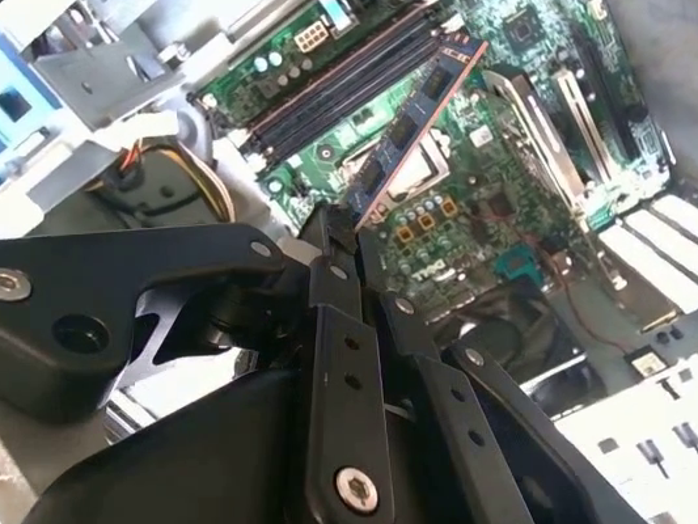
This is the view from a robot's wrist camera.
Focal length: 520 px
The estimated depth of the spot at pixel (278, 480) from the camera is 67 mm.
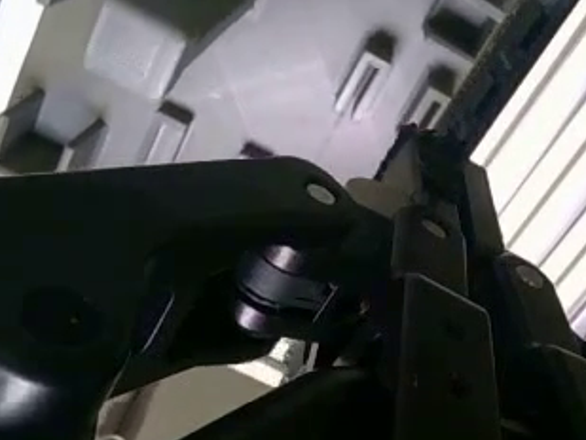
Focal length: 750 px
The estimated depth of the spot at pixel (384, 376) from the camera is 83 mm.
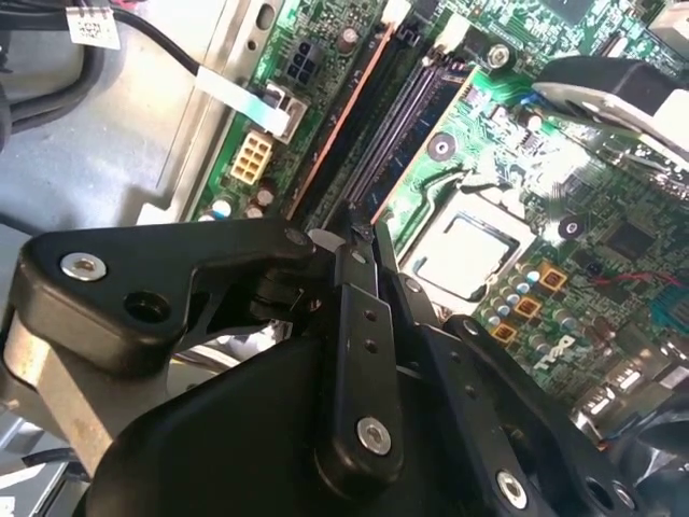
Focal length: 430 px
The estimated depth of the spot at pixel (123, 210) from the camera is 204 mm.
